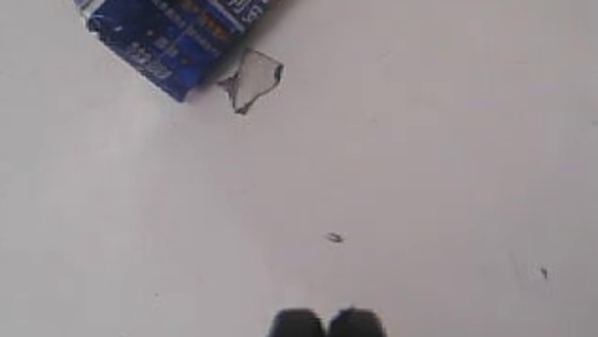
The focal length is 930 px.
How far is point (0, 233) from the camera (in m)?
0.329
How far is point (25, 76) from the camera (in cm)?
36.6
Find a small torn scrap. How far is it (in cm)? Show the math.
Location: (260, 76)
Opposite edges: (231, 100), (271, 59)
Size in the image = √((271 - 231)² + (100 - 59)²) = 57 px
True size ≈ 1.8 cm
Depth = focal length × true size / size in the image = 930 × 1.8 / 57 = 29.4 cm
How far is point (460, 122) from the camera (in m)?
0.251
